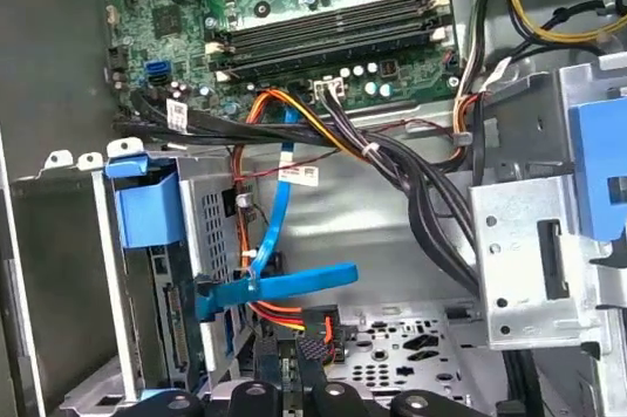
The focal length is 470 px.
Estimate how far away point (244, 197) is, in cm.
27.4
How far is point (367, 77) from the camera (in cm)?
30.4
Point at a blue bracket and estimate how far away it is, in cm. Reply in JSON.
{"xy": [600, 123], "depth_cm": 14.5}
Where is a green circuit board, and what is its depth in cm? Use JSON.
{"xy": [157, 28], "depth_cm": 34.8}
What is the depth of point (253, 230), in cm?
28.9
